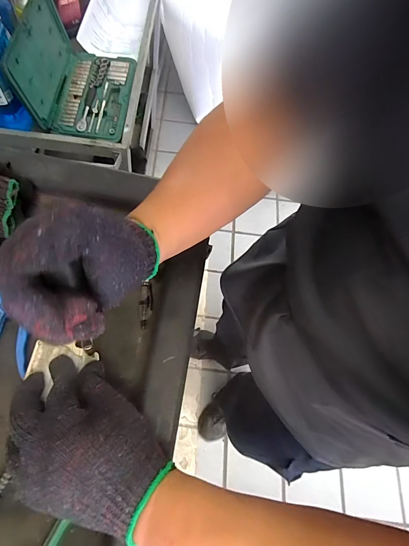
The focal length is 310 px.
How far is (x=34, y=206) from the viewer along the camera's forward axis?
381mm

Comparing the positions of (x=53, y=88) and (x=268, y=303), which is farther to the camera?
(x=53, y=88)

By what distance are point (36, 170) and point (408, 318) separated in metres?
0.413

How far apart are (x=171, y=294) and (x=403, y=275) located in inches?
8.47

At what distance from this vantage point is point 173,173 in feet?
0.974

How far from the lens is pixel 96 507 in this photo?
241 mm

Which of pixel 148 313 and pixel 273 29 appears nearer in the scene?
pixel 148 313

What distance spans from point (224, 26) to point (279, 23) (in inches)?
17.24

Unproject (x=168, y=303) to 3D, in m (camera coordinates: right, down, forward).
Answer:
(-0.047, 0.031, 0.366)

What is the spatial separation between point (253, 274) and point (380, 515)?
1.290m

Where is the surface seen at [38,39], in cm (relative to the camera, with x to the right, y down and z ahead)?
(-37.5, -53.0, 61.2)

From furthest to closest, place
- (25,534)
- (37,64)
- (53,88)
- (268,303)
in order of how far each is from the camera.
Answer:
(53,88) > (37,64) > (268,303) > (25,534)

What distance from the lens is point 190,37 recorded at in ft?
4.211

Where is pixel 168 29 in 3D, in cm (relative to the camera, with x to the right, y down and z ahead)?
(-15.8, -99.7, 119.4)

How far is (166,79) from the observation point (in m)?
1.661

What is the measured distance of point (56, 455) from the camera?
238 millimetres

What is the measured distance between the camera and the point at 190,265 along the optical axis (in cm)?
37.5

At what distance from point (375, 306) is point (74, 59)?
2.898 ft

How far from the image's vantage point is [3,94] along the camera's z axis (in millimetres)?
567

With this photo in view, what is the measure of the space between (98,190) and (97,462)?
11.41 inches

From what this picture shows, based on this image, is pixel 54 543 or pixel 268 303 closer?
pixel 54 543

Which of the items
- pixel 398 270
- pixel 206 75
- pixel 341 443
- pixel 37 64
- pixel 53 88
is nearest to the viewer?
pixel 398 270

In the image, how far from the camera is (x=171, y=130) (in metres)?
1.613
